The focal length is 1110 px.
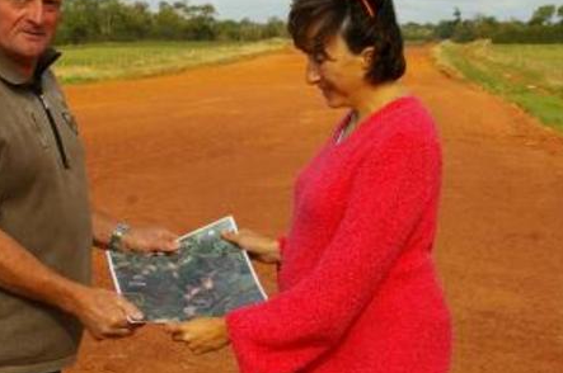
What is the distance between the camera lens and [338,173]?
2633 millimetres

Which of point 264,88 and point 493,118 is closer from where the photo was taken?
point 493,118

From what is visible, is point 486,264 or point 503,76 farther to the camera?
point 503,76

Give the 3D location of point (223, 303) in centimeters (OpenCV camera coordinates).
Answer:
(-16, 32, 301)

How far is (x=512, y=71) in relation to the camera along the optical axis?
59.4 meters

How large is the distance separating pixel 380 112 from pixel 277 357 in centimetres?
64

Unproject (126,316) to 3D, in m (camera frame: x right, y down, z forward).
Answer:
(-0.39, 0.33, 2.76)

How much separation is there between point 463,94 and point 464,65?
96.0 feet

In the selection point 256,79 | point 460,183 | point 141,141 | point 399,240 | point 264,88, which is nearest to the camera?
point 399,240

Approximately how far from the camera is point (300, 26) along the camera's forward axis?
8.91 feet

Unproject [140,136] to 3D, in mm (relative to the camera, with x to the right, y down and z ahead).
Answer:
(-2604, -927, 20350)

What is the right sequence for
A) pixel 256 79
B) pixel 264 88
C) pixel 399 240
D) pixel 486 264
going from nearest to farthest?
pixel 399 240, pixel 486 264, pixel 264 88, pixel 256 79

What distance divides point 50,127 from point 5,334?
1.81 ft

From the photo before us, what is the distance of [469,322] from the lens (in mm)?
8287

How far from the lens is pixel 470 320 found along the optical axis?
8.36 m

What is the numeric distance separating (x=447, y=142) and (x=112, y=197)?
26.5 ft

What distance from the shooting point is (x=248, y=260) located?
10.8ft

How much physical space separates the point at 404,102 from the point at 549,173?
14.1 metres

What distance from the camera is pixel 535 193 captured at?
14.4 meters

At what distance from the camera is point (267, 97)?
32886 mm

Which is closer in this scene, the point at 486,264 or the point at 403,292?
the point at 403,292

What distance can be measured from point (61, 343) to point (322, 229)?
2.63 ft

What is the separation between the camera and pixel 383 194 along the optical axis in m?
2.55
